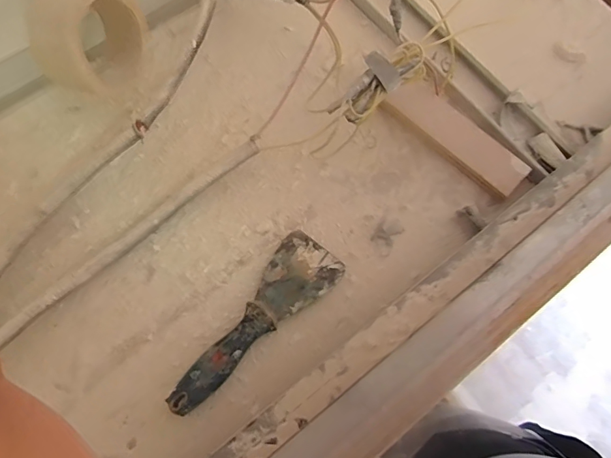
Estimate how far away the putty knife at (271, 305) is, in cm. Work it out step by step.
Edge pixels: (317, 242), (178, 415)
Physical size across the view ≈ 21.5 cm
Apparent size = sqrt((317 - 178)^2 + (415 - 242)^2) = 222 px
Focal length ≈ 440 px
Depth = focal length * physical size / apparent size = 440 * 21.5 / 222 = 42.6 cm
